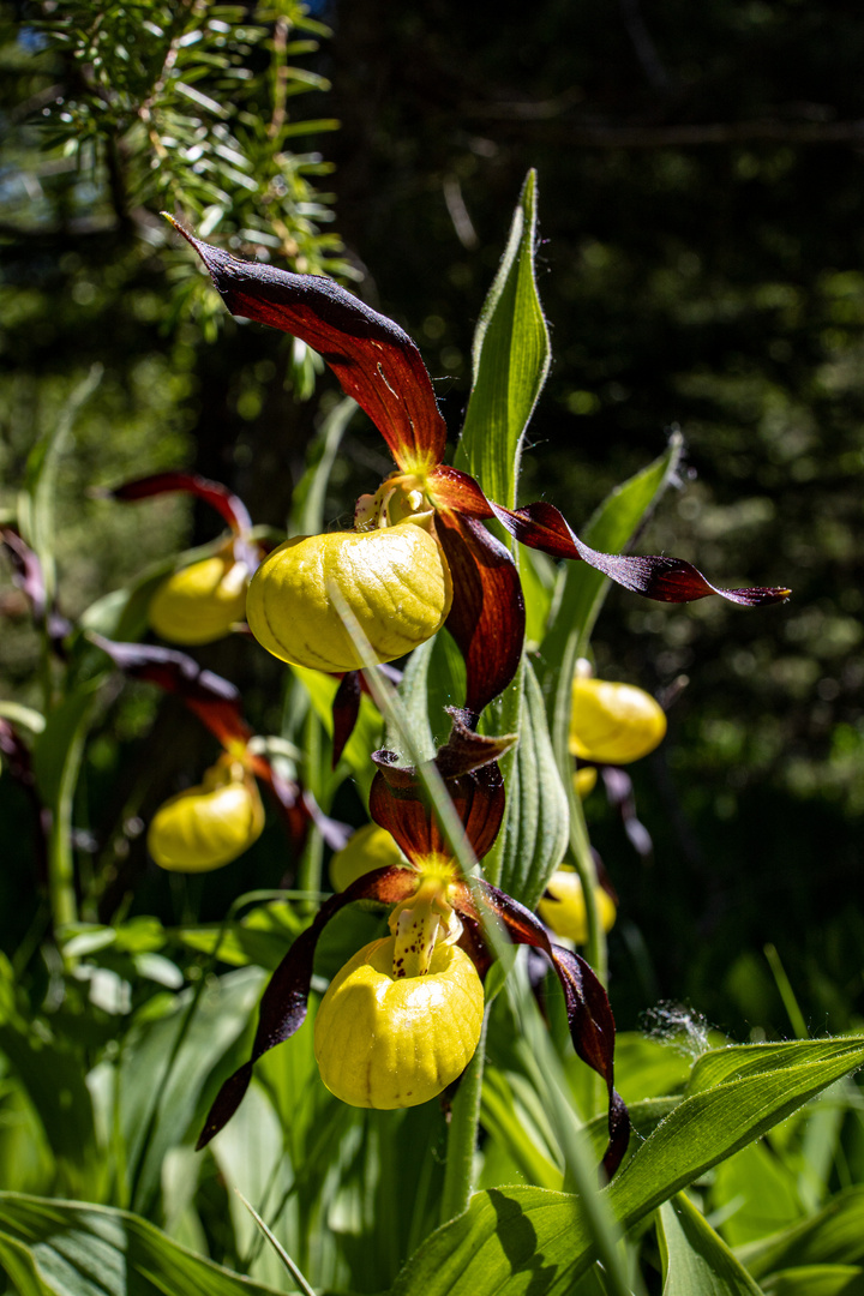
Input: depth from camera for the yellow slipper-shaped pouch at (365, 586)
A) 0.248 m
B) 0.097 m
C) 0.396 m
D) 0.155 m
Output: D) 0.155 m
Input: How much is the distance from the yellow slipper-shaped pouch at (365, 586) to the curled petal at (570, 547)?
A) 0.032 m
B) 0.019 m
Output: A) 0.032 m
Input: Please compute the straight-line distance between the maroon sepal at (580, 1009) and the green leaf at (505, 363).
A) 0.105 m
B) 0.223 m
C) 0.049 m
D) 0.023 m
Output: A) 0.105 m
Input: What depth would a depth sensor at the camera report for the curled petal at (570, 547)?
A) 0.165 m
B) 0.340 m
Output: A) 0.165 m
Input: How far off is the lady's slipper orchid flower at (433, 481) from whoever took this picture?
A) 1.666 m
B) 0.380 m
C) 0.181 m
D) 0.795 m
Output: C) 0.181 m
Input: How much extra distance from the camera does the spot at (179, 193) have compared with the spot at (737, 1097)?
A) 0.011 m
B) 0.067 m
C) 0.037 m
D) 0.020 m
Output: B) 0.067 m
